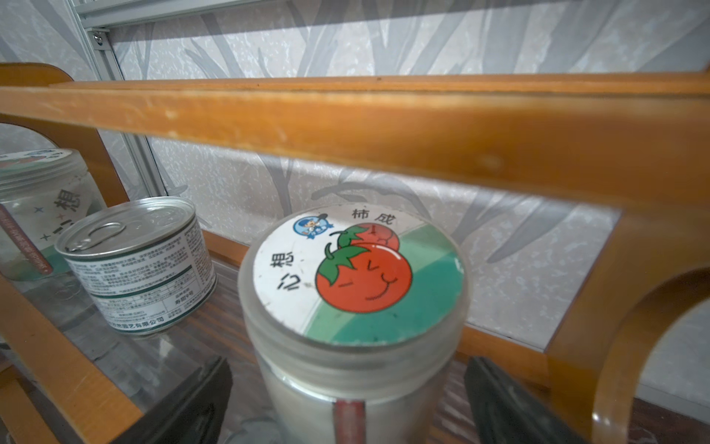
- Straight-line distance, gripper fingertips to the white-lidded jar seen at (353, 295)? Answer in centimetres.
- 3.4 centimetres away.
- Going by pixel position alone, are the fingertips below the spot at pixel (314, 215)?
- Yes.
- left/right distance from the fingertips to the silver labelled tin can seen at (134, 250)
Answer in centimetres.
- I'd say 12.7 centimetres to the left.
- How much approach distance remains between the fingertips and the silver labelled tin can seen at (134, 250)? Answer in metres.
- Approx. 0.061 metres.
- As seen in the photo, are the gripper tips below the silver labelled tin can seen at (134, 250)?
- Yes.
